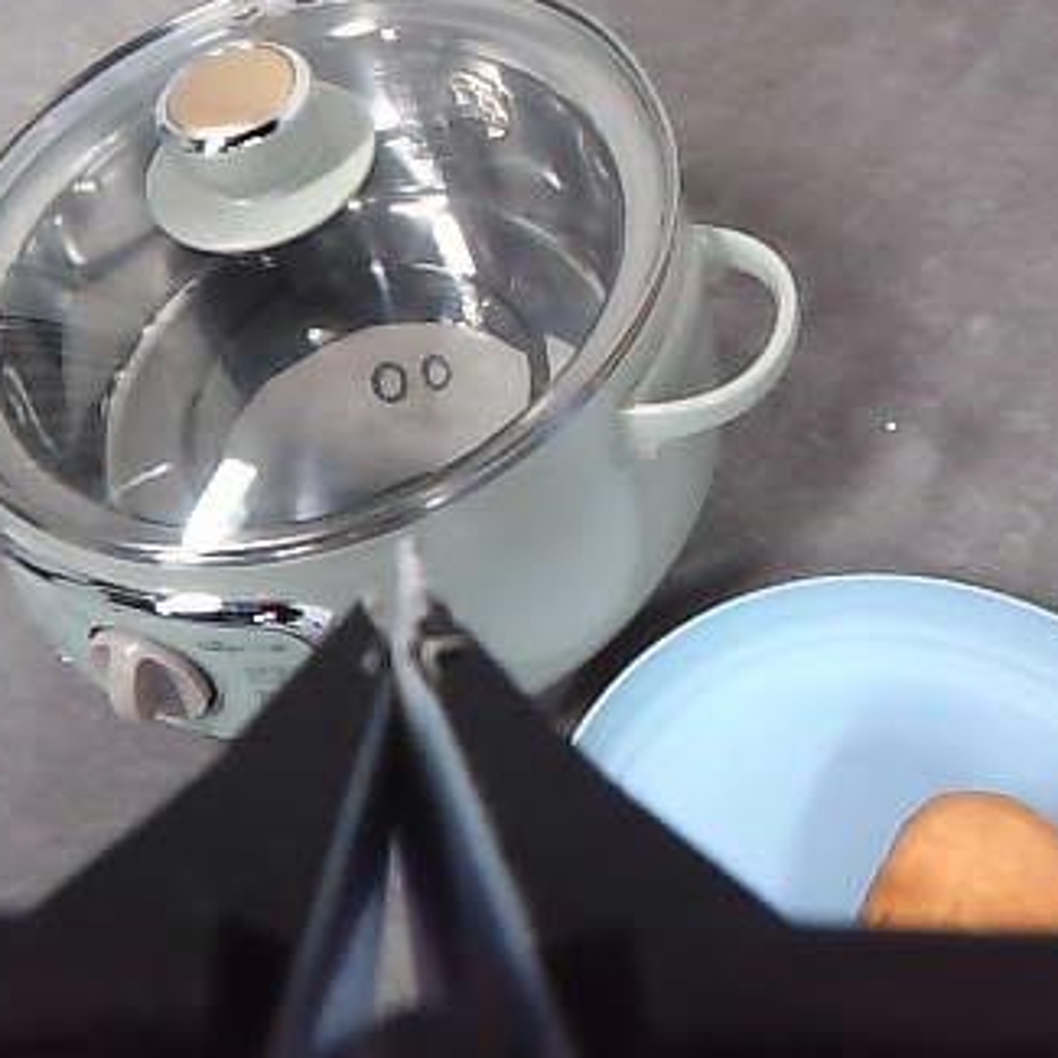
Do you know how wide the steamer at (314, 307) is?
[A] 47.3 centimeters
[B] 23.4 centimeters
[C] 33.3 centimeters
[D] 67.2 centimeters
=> B
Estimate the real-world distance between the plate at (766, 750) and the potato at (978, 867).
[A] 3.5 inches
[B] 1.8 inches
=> A
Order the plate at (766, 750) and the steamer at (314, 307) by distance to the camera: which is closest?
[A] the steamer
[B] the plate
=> B
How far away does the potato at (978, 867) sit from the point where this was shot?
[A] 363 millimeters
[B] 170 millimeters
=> A
